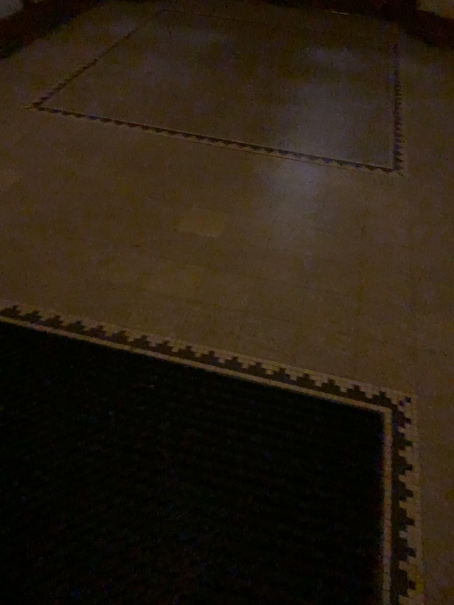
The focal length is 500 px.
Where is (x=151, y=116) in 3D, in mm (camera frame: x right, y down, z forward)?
(-443, -1069, 2979)

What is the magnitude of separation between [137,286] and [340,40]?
11.4 ft

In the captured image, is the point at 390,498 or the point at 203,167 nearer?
the point at 390,498

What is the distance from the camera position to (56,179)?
7.89ft

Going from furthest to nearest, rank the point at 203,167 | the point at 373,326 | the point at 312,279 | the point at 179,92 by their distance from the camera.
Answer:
the point at 179,92 > the point at 203,167 > the point at 312,279 > the point at 373,326

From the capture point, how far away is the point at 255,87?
3.41 m

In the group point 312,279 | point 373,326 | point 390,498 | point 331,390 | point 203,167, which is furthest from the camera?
point 203,167

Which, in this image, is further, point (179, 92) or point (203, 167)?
point (179, 92)

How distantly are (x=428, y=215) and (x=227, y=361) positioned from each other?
1355mm

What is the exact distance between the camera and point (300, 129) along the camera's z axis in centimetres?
297

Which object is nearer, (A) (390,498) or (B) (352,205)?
(A) (390,498)

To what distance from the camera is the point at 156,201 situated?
2322mm

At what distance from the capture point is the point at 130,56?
12.0ft

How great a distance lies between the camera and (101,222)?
2176mm

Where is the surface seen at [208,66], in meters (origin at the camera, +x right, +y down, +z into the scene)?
(-0.13, -1.66, 3.63)

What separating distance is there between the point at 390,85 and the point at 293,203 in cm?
184

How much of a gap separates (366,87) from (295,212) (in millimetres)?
1757

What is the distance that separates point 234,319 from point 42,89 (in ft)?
7.38

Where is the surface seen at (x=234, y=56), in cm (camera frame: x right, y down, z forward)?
(6, -182, 382)

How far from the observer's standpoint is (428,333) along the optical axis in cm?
182

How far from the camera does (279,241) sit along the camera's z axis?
7.12 feet

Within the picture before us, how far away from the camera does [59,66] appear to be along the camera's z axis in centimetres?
344

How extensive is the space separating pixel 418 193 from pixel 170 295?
4.74 feet
